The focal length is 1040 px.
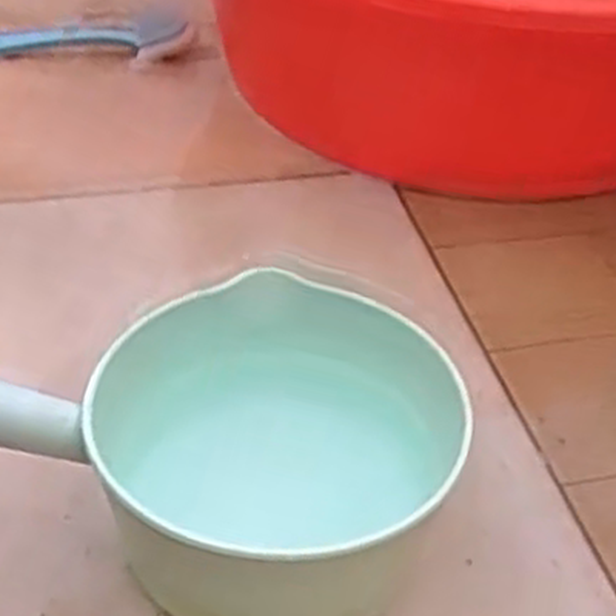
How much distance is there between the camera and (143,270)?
79.5 cm

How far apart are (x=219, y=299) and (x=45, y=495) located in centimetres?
15.1

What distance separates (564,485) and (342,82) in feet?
1.390

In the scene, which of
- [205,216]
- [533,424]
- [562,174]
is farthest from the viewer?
[562,174]

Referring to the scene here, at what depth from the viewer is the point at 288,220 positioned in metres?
0.834

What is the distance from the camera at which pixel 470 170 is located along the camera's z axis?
97.8 centimetres

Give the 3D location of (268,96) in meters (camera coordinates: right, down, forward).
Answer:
(-0.038, -0.205, 1.003)

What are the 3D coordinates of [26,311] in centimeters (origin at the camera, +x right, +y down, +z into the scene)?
(-19.8, 0.2, 73.9)

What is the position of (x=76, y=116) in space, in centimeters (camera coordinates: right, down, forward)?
(-21.0, -17.4, 94.6)

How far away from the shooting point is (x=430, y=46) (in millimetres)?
780

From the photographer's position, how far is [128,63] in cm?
101.4

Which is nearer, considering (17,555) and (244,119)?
(17,555)

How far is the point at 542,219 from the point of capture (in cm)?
85.1

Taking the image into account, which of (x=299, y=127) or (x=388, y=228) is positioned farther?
(x=299, y=127)

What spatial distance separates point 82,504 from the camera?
0.607 meters

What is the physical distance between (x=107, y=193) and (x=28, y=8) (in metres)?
0.651

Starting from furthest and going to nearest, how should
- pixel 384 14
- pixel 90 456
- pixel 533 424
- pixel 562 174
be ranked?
pixel 562 174
pixel 384 14
pixel 533 424
pixel 90 456

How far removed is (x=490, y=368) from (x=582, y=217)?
210 mm

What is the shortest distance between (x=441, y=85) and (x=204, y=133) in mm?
231

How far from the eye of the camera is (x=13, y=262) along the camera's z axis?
78.4cm

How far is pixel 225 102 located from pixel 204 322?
1.394ft

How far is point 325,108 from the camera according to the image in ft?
3.174

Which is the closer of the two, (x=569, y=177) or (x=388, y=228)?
(x=388, y=228)
